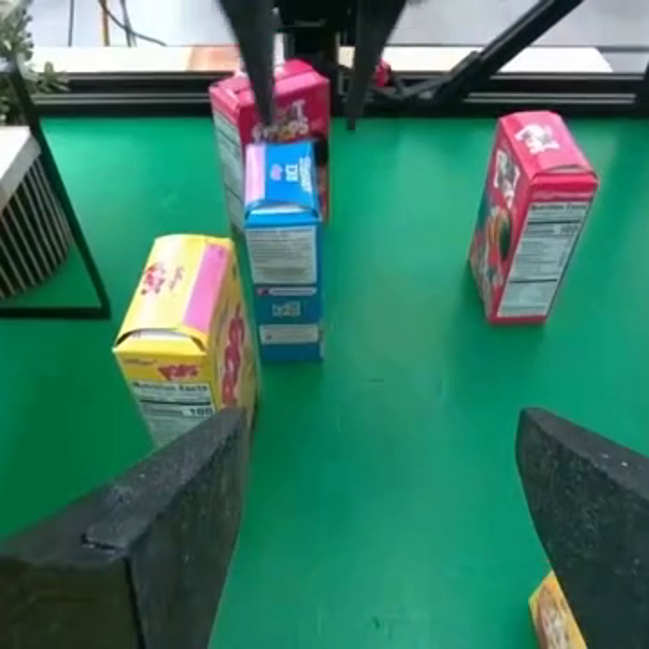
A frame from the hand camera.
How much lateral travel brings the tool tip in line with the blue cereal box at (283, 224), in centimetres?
left: 3.5 cm
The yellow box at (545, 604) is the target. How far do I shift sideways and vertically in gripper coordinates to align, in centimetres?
right: 8.9 cm, down: 15.6 cm
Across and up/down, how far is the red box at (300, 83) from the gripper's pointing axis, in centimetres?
left: 3.3 cm, up: 7.8 cm
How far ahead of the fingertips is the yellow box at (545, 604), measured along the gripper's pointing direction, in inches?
about 4.5 in
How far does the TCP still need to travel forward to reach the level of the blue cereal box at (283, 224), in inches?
about 8.1 in
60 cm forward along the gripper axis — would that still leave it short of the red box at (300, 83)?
no
